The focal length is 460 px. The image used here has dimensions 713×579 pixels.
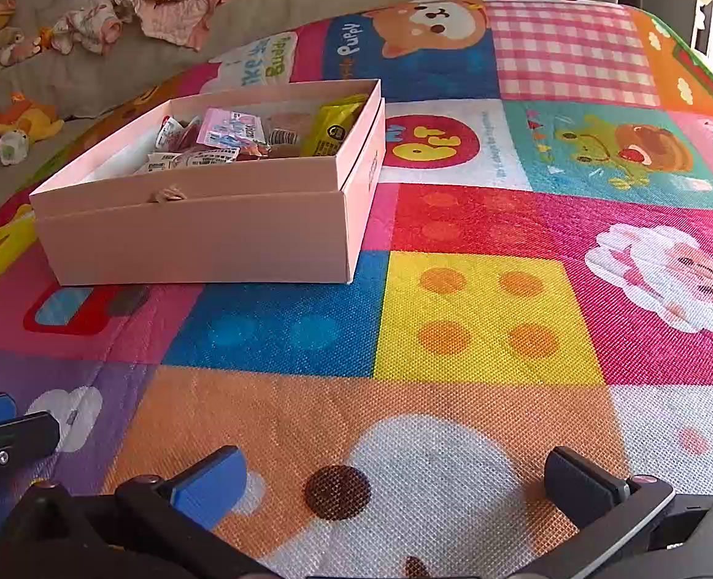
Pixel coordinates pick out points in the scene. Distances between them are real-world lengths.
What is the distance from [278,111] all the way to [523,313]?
0.907 feet

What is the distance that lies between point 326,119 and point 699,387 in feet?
0.853

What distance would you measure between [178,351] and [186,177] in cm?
8.4

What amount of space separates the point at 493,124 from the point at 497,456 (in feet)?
1.213

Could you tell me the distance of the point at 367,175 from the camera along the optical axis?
27.9cm

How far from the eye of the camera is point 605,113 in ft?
1.370

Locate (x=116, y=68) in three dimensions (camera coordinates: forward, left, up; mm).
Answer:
(1141, 737, 692)

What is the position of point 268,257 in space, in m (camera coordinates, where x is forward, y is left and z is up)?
(0.230, 0.045, 0.017)

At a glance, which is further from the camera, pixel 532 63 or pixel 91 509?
pixel 532 63

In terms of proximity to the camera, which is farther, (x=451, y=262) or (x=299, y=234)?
(x=451, y=262)

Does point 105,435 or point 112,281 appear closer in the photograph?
point 105,435

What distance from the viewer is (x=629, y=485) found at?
83 millimetres

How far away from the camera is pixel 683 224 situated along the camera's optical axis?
0.279 m

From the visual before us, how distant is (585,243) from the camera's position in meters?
0.260

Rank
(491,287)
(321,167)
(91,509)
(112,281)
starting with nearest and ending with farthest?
(91,509)
(321,167)
(491,287)
(112,281)

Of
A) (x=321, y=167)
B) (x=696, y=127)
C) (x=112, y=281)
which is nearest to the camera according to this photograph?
(x=321, y=167)

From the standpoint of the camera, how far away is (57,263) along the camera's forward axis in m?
0.248

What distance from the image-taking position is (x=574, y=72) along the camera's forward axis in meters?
0.443

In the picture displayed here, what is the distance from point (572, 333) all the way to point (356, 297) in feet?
0.347

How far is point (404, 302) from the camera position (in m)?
0.222

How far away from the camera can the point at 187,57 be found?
1.110 m

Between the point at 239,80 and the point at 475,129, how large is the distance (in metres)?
0.298

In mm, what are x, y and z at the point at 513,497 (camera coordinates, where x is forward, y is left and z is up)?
(133, -51, -68)
